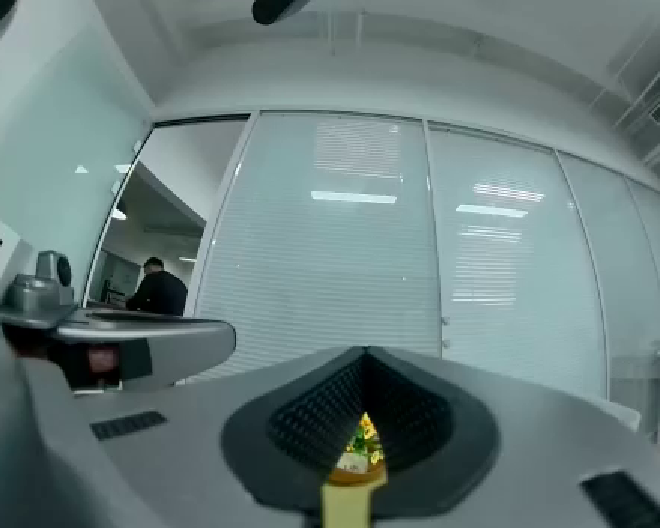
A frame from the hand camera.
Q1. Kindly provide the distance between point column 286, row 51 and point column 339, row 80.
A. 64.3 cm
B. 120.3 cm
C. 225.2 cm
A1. A

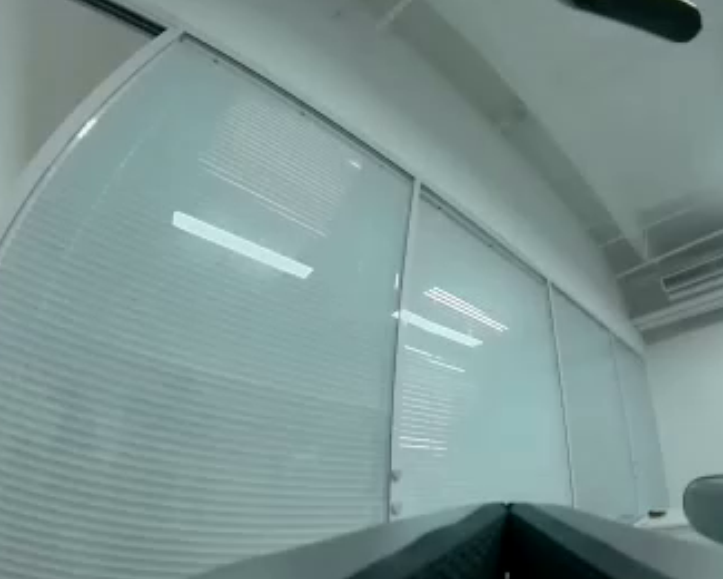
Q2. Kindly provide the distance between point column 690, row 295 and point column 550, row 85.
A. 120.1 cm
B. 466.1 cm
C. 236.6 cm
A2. C

